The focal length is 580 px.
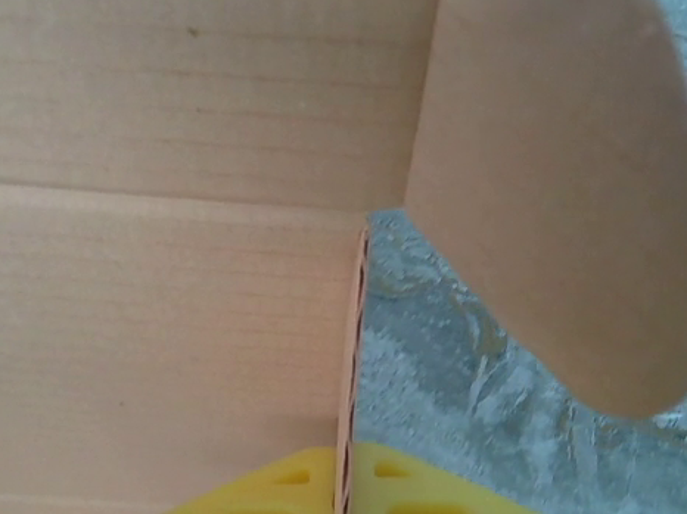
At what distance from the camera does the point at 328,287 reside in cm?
8.6

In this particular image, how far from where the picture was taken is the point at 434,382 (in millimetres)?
206

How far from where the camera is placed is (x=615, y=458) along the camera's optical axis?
190mm

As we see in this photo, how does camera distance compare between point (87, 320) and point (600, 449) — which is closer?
point (87, 320)

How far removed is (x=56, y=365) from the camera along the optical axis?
0.329ft

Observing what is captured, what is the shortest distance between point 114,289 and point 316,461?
40mm

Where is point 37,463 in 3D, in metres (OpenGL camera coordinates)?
(-0.068, -0.046, -0.125)

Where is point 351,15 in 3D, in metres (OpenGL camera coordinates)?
(0.001, 0.025, -0.060)

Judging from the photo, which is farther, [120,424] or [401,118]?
[120,424]

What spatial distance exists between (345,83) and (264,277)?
0.03 metres

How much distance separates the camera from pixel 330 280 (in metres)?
0.09

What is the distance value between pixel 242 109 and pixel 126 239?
0.03m

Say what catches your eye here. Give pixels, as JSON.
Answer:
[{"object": "upright panel", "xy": [353, 348]}]

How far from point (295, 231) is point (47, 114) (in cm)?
3.4

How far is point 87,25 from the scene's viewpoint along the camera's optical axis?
6.1cm

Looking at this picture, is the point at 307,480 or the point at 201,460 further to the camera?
the point at 201,460

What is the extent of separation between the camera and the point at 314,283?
0.09 meters

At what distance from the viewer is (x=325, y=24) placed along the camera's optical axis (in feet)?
0.20
